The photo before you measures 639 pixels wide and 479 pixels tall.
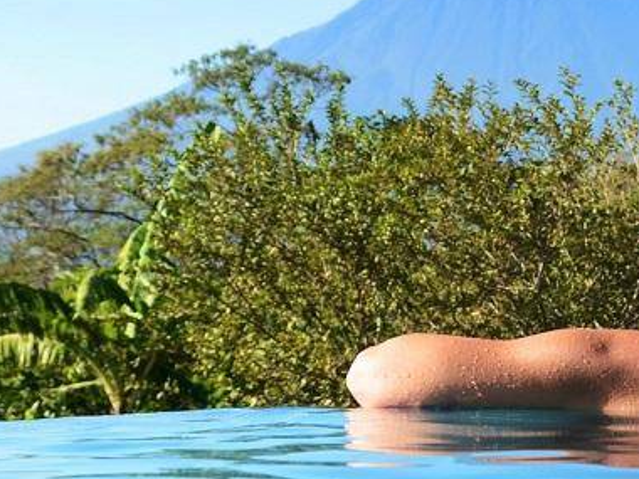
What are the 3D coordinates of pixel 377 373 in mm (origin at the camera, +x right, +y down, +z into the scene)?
(179, 414, 5010)

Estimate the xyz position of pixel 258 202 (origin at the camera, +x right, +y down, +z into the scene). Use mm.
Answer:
(-592, -359, 15838)

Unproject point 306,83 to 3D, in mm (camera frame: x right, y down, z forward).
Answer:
(-336, -4179, 43498)

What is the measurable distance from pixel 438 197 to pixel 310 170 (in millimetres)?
1969

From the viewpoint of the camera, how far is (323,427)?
20.1ft

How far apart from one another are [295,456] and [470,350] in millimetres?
637

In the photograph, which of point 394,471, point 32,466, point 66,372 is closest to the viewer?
point 394,471

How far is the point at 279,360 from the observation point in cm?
1546

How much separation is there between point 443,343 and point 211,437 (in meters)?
1.38

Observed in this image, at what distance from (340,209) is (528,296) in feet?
6.47

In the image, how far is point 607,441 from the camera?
4.54 m

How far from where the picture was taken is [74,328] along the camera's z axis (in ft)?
58.5

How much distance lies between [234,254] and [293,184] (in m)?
1.00

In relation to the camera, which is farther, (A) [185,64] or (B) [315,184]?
(A) [185,64]

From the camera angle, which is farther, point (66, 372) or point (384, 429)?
point (66, 372)

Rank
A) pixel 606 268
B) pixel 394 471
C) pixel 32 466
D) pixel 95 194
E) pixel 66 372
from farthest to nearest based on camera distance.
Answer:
pixel 95 194
pixel 66 372
pixel 606 268
pixel 32 466
pixel 394 471

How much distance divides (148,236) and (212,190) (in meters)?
2.10

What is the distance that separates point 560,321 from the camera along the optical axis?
1483 centimetres

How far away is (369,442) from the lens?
5.00 meters

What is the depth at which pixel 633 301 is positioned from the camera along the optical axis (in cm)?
1502

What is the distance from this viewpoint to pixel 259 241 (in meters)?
15.8

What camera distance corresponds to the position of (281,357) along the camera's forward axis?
50.5 feet

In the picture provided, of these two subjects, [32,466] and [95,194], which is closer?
[32,466]
